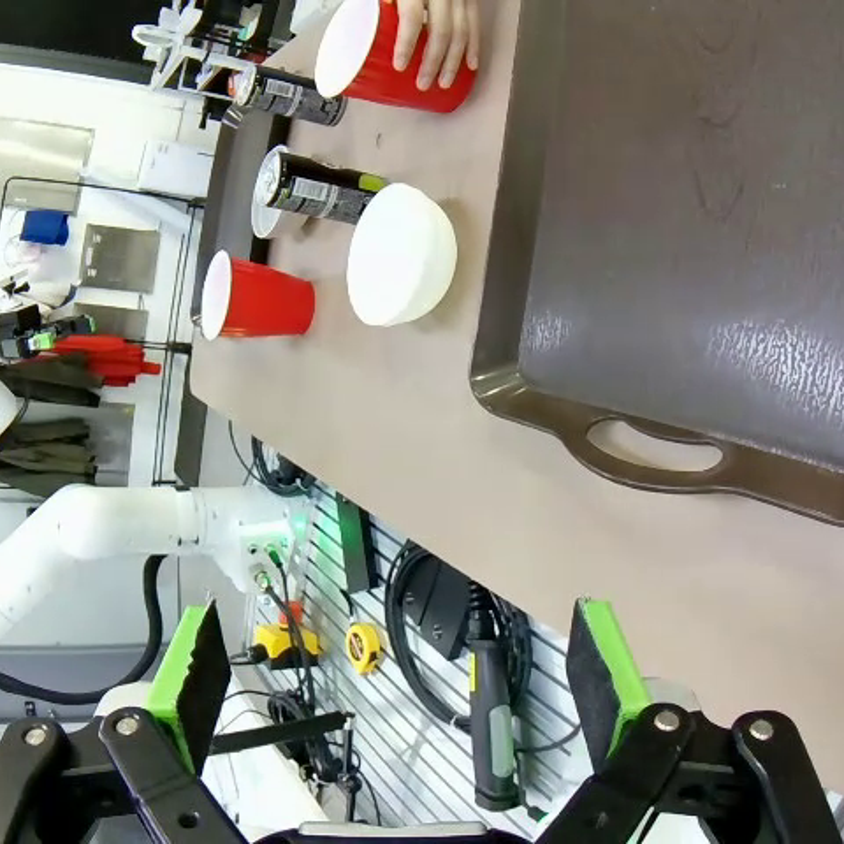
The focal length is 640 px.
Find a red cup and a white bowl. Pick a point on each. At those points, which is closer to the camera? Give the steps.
Red cup: pixel (252, 299), depth ≈ 65.2 cm
White bowl: pixel (405, 245), depth ≈ 45.6 cm
Compare the depths: 45.6 < 65.2
Closer: white bowl
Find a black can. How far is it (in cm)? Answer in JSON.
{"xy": [299, 185], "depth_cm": 52.9}
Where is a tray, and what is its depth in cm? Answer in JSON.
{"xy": [714, 268], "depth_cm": 29.0}
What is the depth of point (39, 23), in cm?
302.3
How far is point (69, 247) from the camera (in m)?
3.550
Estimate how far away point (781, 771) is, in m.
0.077
